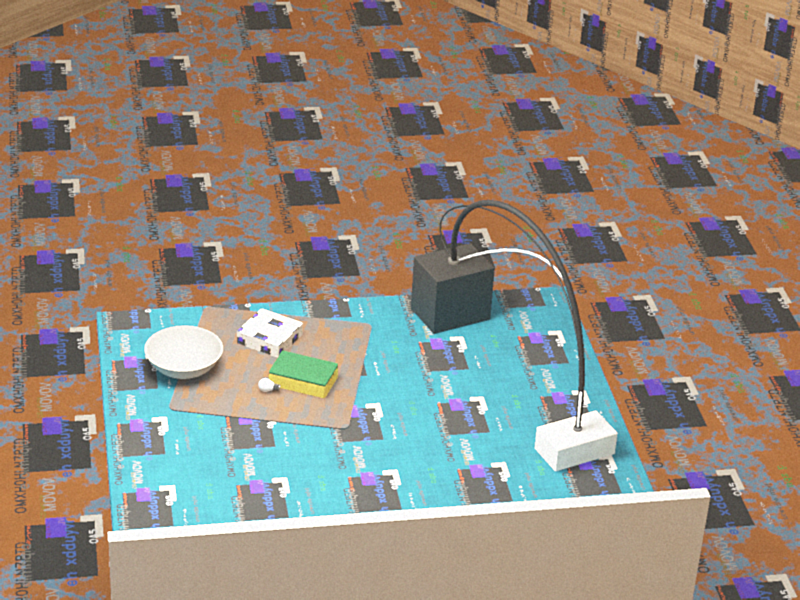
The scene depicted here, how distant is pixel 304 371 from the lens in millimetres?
3416

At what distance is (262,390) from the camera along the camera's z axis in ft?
11.17

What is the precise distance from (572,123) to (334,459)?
3112 millimetres

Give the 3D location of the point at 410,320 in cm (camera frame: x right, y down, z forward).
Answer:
(1.9, 3.8, 362.1)

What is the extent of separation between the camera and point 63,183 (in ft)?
18.89

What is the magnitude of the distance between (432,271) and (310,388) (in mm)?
327

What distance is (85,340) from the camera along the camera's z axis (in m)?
5.11

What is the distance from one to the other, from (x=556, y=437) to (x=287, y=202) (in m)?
2.57

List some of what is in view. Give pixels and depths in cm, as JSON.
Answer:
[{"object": "sponge", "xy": [304, 374], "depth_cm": 340.9}]

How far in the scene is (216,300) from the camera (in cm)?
529.3

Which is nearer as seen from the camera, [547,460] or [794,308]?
[547,460]

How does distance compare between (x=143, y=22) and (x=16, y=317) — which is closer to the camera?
(x=16, y=317)

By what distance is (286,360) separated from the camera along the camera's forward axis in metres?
3.44

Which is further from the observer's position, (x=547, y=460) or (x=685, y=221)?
(x=685, y=221)

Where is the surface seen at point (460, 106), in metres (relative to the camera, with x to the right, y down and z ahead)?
(0.192, -0.613, 6.263)

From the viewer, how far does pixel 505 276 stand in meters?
5.46

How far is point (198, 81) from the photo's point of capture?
632.0 centimetres

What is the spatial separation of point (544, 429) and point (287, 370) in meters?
0.46
